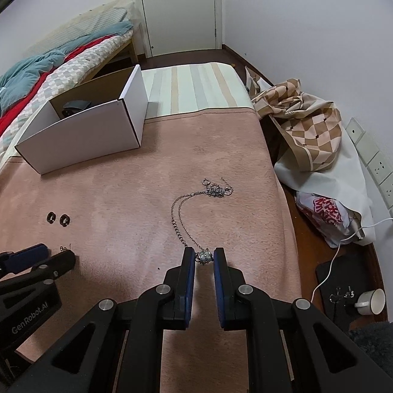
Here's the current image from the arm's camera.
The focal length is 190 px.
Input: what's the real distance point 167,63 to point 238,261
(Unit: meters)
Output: roughly 2.04 meters
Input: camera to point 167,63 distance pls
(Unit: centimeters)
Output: The depth is 155 centimeters.
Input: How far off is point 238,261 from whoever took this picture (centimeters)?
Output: It's 14 centimeters away.
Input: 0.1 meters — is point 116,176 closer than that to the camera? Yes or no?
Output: No
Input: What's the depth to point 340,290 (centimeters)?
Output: Somewhere near 43 centimeters.
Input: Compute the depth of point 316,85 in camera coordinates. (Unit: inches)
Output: It's about 24 inches away.
